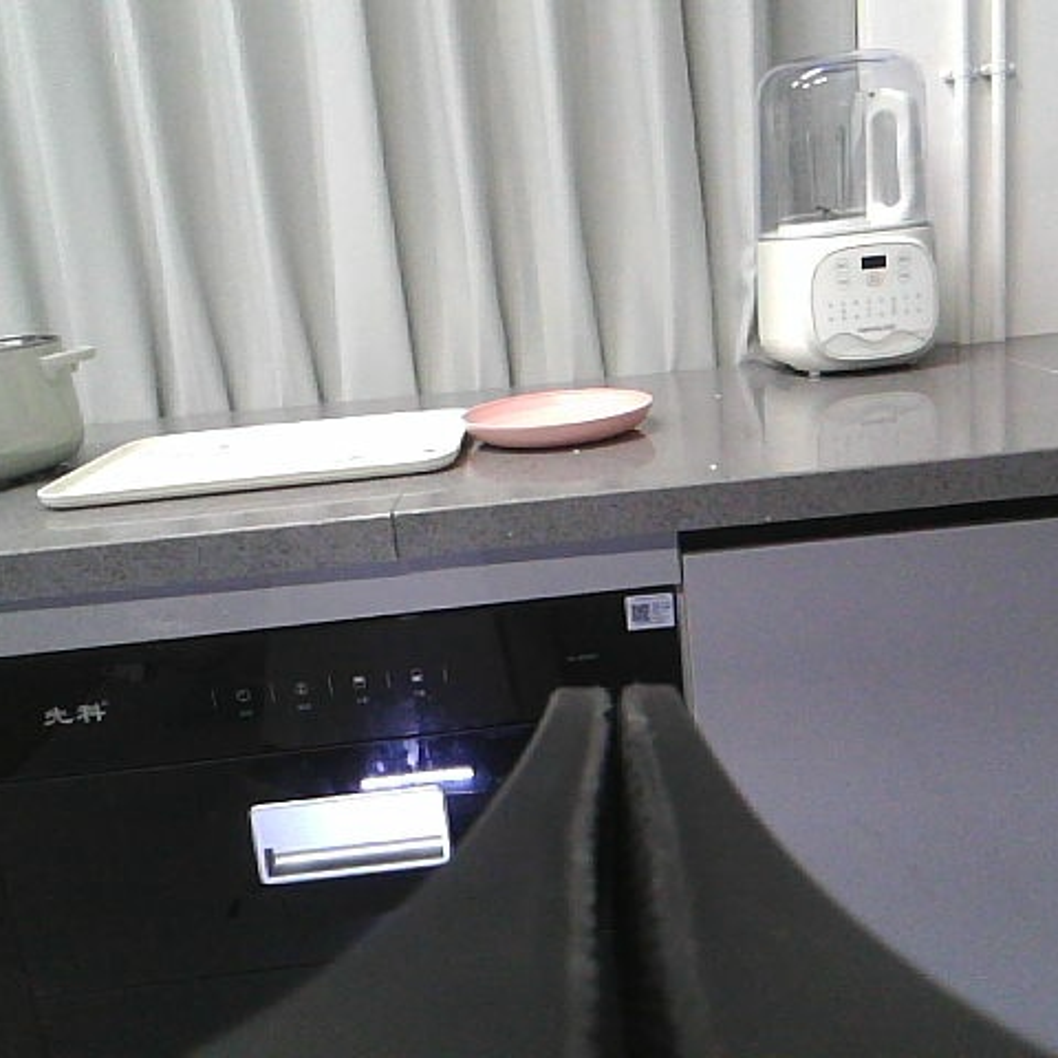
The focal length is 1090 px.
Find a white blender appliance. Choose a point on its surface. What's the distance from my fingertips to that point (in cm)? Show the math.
Where the fingertips would meet: at (618, 768), depth ≈ 12.0 cm
White blender appliance: at (849, 303), depth ≈ 127.0 cm
Ahead = object depth − fingertip depth = 127.0 − 12.0 = 115.0 cm
Right of the fingertips ≈ 26.9 cm
Down from the fingertips ≈ -25.4 cm
Total distance = √(ahead² + right² + down²) = √(115.0² + 26.9² + (-25.4)²) = 120.8 cm
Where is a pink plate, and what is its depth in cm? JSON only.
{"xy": [629, 406], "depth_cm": 114.6}
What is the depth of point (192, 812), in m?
0.931
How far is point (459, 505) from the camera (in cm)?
86.7
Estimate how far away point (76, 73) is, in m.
1.370
